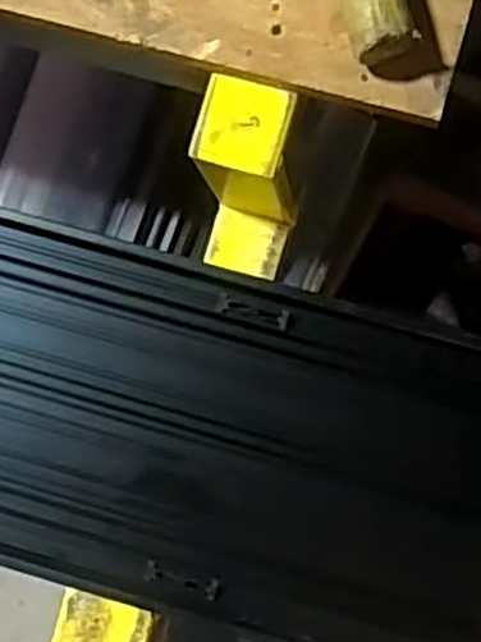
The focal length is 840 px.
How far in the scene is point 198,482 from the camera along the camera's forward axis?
0.372 metres

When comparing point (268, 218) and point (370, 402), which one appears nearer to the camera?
point (370, 402)

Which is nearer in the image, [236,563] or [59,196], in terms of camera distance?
[236,563]

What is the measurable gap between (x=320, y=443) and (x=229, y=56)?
0.611ft

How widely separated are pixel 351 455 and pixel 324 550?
1.72 inches

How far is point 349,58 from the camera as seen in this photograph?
0.395 meters

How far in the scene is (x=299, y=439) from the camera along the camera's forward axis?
37.8cm

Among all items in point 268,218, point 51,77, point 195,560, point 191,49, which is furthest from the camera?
point 51,77

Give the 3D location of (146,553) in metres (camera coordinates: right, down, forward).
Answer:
(-0.041, 0.102, 0.368)

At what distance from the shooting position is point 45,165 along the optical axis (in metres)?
0.827

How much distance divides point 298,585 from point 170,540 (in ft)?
0.197

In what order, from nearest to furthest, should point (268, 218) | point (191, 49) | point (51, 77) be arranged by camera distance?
point (191, 49)
point (268, 218)
point (51, 77)

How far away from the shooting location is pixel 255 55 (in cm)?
40.2

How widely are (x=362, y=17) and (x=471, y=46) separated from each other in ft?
3.036

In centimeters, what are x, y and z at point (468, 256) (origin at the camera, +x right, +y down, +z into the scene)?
(30.9, -8.7, 113.0)

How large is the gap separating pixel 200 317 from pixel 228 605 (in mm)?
127

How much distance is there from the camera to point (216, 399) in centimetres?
37.9

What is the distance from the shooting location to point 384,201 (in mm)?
1203

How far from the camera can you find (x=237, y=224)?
0.504 m

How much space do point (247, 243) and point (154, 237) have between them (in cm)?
33.2

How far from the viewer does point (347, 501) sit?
37.5 cm

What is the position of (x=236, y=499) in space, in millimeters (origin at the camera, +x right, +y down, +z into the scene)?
(-2, 80, 372)
